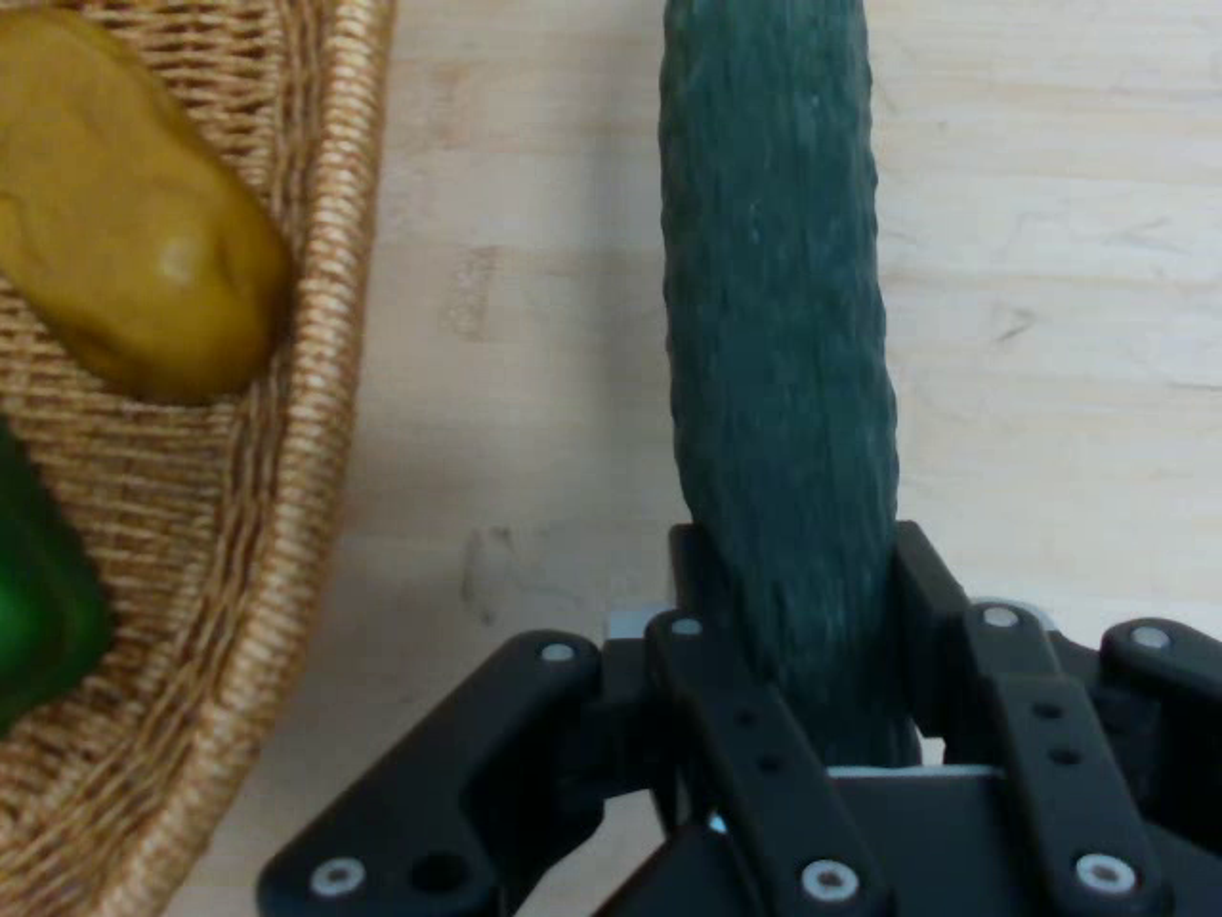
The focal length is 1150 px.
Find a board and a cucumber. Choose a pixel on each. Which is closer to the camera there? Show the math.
Board: pixel (1070, 287), depth ≈ 26.8 cm
Cucumber: pixel (781, 365), depth ≈ 17.8 cm
Compare the depths: 17.8 < 26.8
Closer: cucumber
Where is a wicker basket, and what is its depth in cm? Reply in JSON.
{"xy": [289, 497], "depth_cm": 18.9}
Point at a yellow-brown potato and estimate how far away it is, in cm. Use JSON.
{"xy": [134, 213], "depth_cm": 21.7}
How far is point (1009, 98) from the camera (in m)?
0.280
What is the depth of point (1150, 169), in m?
0.273
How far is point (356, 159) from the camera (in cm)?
20.4
